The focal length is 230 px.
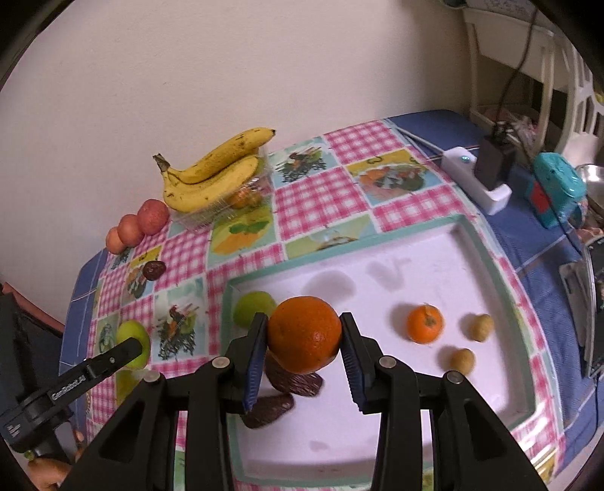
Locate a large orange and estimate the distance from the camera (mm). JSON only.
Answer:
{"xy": [304, 334], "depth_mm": 95}

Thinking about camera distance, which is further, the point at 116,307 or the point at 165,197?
the point at 116,307

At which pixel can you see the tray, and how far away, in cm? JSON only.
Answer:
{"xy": [374, 419], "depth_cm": 16.3}

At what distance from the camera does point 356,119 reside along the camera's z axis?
1.313 ft

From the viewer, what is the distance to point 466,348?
0.165 m

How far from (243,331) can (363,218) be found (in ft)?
0.641

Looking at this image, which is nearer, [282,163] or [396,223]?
[396,223]

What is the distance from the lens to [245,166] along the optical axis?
0.325 m

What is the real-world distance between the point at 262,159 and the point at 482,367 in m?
0.390

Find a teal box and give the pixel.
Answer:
(555, 192)

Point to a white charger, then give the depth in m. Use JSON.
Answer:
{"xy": [467, 178], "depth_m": 0.238}

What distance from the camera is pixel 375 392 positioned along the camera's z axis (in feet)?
0.213

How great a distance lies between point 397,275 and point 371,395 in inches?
7.24

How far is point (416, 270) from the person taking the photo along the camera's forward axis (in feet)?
0.730

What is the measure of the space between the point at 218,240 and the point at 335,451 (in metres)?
0.321

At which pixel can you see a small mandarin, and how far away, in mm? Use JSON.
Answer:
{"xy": [424, 323], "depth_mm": 168}

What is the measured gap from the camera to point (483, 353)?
0.509 feet

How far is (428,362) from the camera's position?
173 millimetres

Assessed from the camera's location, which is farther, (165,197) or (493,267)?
(165,197)

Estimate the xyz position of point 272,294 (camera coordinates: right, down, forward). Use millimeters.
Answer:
(-33, 40, 264)

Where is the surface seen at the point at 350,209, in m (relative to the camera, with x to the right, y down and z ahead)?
(0.063, -0.064, 0.286)

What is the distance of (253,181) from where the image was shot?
322 millimetres
